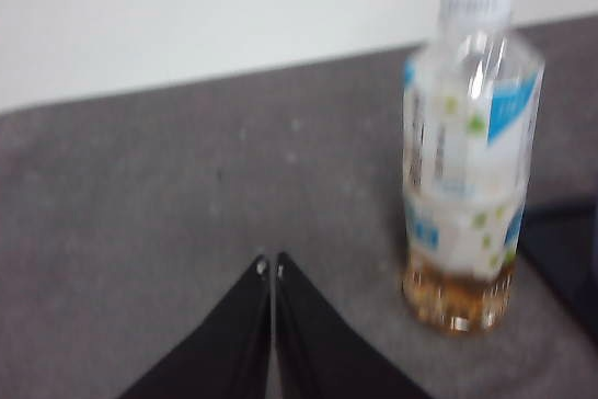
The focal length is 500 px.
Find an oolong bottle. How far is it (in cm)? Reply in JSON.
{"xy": [467, 155], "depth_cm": 22.9}
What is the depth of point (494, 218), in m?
0.238
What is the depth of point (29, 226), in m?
0.467
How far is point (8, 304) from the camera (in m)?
0.382
